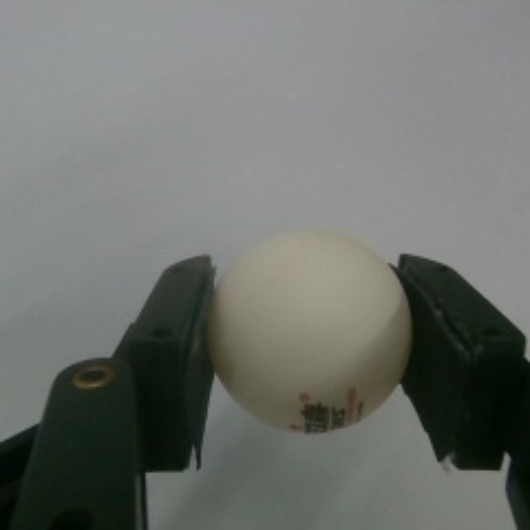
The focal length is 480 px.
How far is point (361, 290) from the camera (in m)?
0.069
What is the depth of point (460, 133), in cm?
25.0
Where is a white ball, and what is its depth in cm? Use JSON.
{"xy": [308, 325], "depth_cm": 6.6}
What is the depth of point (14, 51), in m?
0.212
